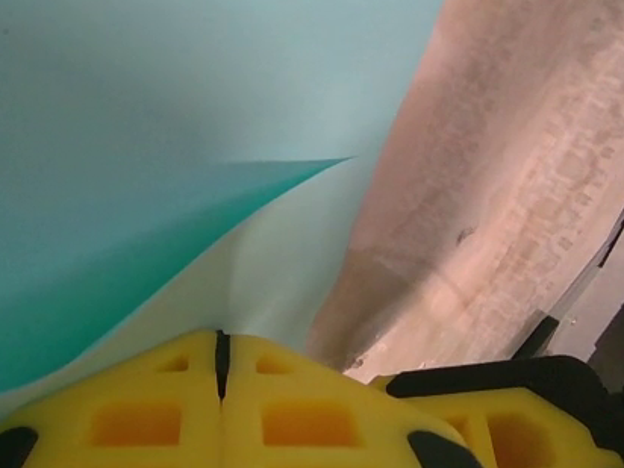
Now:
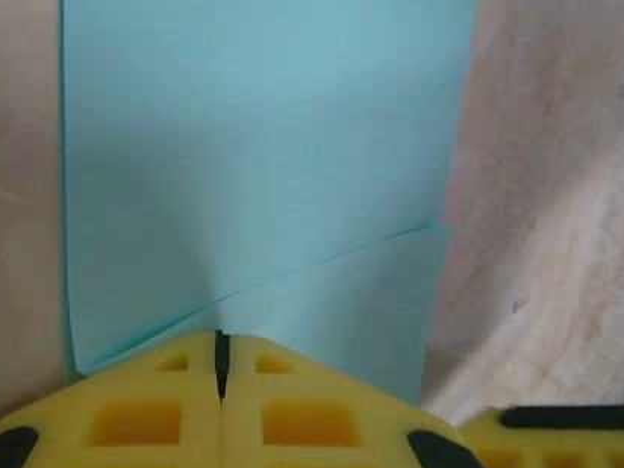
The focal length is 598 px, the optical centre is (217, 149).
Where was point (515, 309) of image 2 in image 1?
[460, 238]
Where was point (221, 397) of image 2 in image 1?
on the gripper
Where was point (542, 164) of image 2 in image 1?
[519, 87]
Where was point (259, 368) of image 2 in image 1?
on the gripper
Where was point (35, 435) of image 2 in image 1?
on the gripper
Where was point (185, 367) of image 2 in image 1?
on the gripper
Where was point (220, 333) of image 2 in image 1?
on the gripper
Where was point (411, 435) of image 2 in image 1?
on the gripper
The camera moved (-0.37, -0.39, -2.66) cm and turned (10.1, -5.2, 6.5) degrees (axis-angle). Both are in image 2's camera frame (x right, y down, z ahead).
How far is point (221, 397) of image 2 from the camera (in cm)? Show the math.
In image 1: it moves with the camera, so can't triangulate
Depth by eye ≈ 7.1 cm
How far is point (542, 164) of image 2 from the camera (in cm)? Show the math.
In image 1: (519, 87)
Lens distortion: small
With the camera's turn undone = (519, 87) rotated by (-10.1, 5.2, -6.5) degrees = (584, 154)
Disparity in x = 584 − 542 = 42 px
Pixels from centre = 584 − 217 = 367 px
Depth = (focal length × move right − pixels from centre × move ahead) / disparity = (598 × (-0.37) − 367 × (-2.66)) / 42 = (-221.26 − (-976.22)) / 42 = 754.96 / 42 = 18.0 cm
